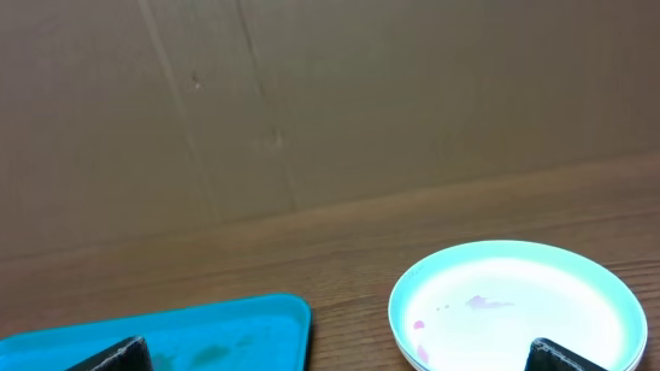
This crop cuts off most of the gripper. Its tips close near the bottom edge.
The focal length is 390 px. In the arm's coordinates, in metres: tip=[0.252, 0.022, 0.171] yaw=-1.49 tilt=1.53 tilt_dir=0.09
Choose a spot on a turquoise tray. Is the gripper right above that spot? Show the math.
Turquoise tray: pixel (228, 347)
Where the gripper would land: below the image
Error right in the image ≈ -0.150 m
Error up in the image ≈ 0.211 m
Image right, in the arm's axes = (cos(yaw), sin(yaw)) = (cos(-1.49), sin(-1.49)) = (0.081, -0.997)
Image up, in the arm's axes = (-sin(yaw), cos(yaw)) = (0.997, 0.081)
Move = error right * image right + error up * image up = -0.150 * (0.081, -0.997) + 0.211 * (0.997, 0.081) = (0.198, 0.167) m
Goal = tip + move = (0.252, 0.022) + (0.198, 0.167) = (0.450, 0.189) m
Distance to move = sqrt(0.198^2 + 0.167^2) = 0.259 m
Lined up (within 0.02 m)? 0.259 >= 0.02, so no
